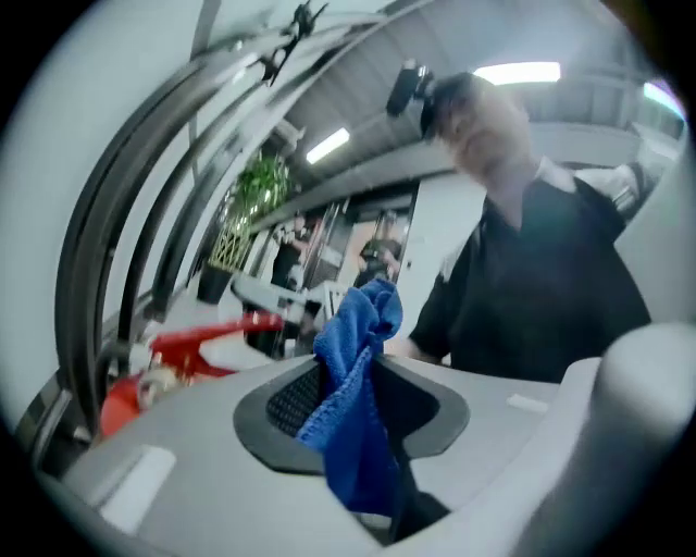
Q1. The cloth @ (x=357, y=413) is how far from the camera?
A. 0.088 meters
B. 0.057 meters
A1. A

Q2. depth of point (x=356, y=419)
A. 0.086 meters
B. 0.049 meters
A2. A

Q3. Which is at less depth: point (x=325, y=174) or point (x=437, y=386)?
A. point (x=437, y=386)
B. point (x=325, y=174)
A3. A

